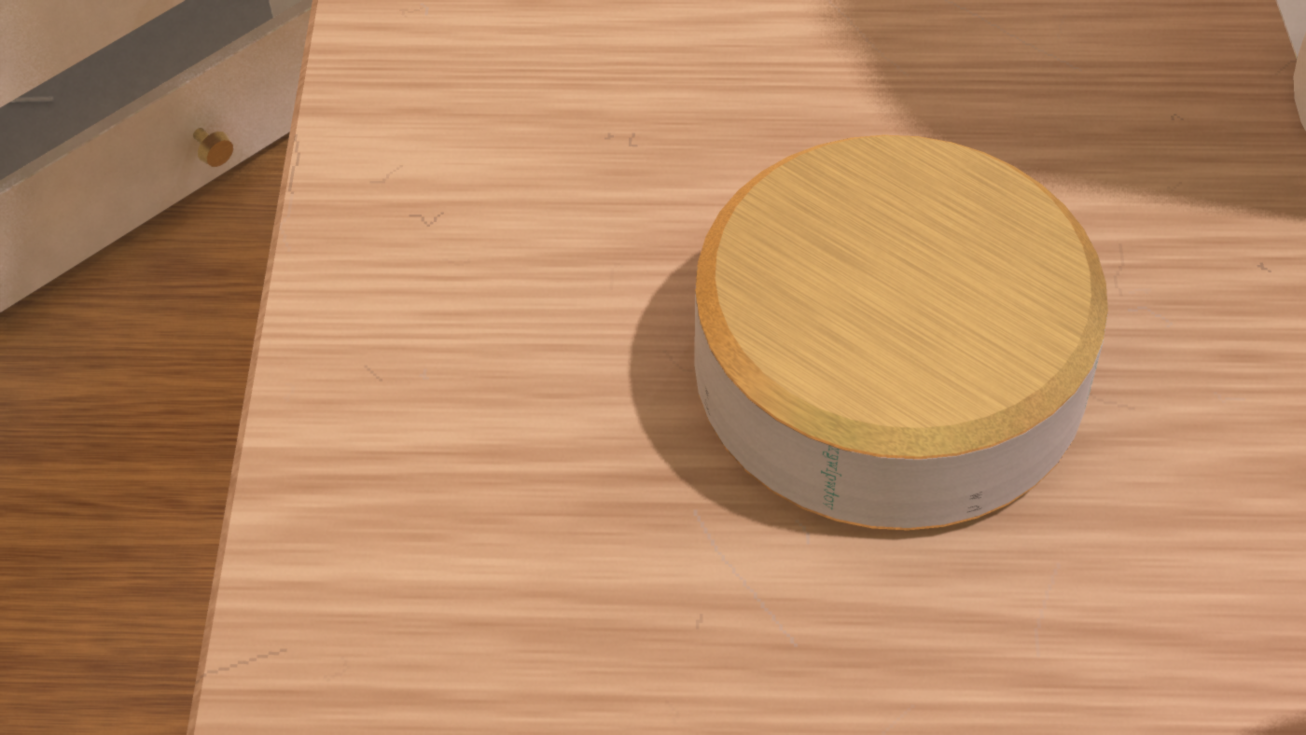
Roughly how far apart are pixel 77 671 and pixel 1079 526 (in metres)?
1.073

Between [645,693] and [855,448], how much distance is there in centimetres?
6.4

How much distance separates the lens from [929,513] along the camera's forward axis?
426mm

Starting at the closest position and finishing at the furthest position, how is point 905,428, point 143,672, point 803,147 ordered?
point 905,428
point 803,147
point 143,672

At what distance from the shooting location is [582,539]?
1.427 ft

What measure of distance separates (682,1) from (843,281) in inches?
5.05

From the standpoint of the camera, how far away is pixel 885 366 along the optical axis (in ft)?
1.368

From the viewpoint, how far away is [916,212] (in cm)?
44.1

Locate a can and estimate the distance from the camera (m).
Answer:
[896,330], 0.422 m

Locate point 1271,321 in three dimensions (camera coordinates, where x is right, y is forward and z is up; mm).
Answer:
(138, 467, 10)

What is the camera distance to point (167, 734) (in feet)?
4.454

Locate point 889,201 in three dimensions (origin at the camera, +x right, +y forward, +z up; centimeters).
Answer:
(5.0, 44.3, 3.5)

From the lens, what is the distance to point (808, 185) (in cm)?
44.6

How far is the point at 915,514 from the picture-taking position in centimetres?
42.6

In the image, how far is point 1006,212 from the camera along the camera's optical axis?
0.440 meters

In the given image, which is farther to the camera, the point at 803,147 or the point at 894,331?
the point at 803,147

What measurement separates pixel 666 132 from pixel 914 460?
0.128 m

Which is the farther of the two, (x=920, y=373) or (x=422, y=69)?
(x=422, y=69)
